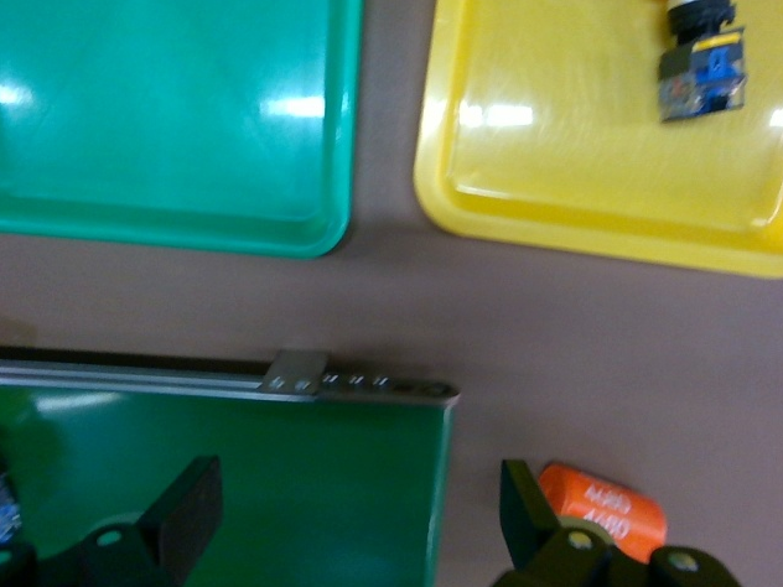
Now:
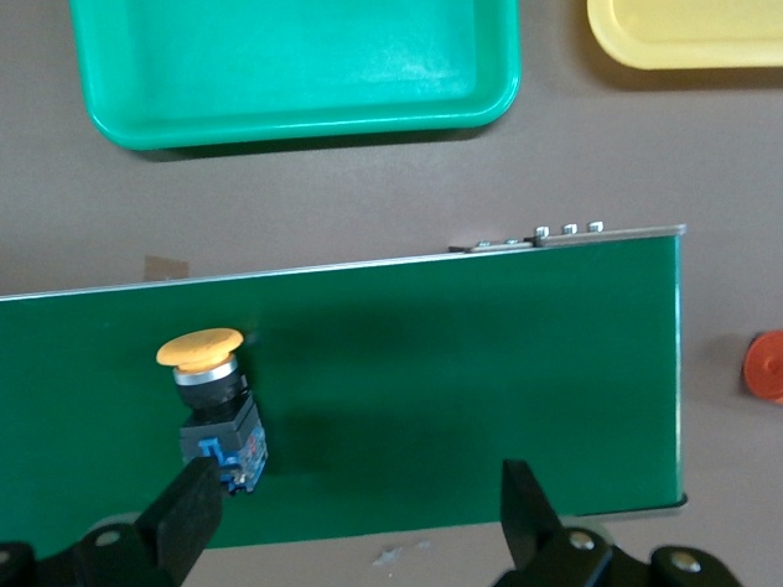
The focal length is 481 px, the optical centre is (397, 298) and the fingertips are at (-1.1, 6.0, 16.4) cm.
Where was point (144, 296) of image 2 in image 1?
out of view
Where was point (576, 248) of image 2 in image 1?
[353, 405]
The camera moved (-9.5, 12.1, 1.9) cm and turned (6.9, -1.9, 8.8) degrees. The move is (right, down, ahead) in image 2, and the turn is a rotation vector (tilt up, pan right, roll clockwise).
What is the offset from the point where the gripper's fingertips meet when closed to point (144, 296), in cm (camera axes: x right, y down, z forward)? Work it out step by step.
Match in image 1: out of view, so can't triangulate
Depth by eye: about 24.4 cm
Right of the camera = (x - centre x) * depth / focal length = (144 - 397) * 24.4 / 481 = -12.8 cm
Down from the camera = (y - centre y) * depth / focal length = (296 - 298) * 24.4 / 481 = -0.1 cm
From the fingertips = (right, down, depth) - fingertips = (-12.8, -0.1, 24.4) - (-1.1, 6.0, 16.4) = (-11.7, -6.1, 8.0) cm
Is that point where the fingertips would close? no
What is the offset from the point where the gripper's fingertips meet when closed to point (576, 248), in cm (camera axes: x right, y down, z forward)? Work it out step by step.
Match in image 1: (353, 405)
Lens distortion: small
With the camera's turn undone = (353, 405) rotated by (-6.9, 1.9, -8.8) degrees = (390, 472)
Shift in y = 472 - 248 = 224 px
Pixels from centre = 472 - 298 = 174 px
Depth = (focal length * move down - pixels from centre * move ahead) / shift = (481 * 12.1 - 174 * 1.9) / 224 = (5820.1 - 330.6) / 224 = 5489.5 / 224 = 24.5 cm
Right of the camera = (x - centre x) * depth / focal length = (576 - 397) * 24.5 / 481 = 9.1 cm
Down from the camera = (y - centre y) * depth / focal length = (248 - 298) * 24.5 / 481 = -2.5 cm
From the fingertips = (right, down, depth) - fingertips = (9.1, -2.5, 24.5) - (-1.1, 6.0, 16.4) = (10.2, -8.5, 8.1) cm
Is that point where the fingertips would close? no
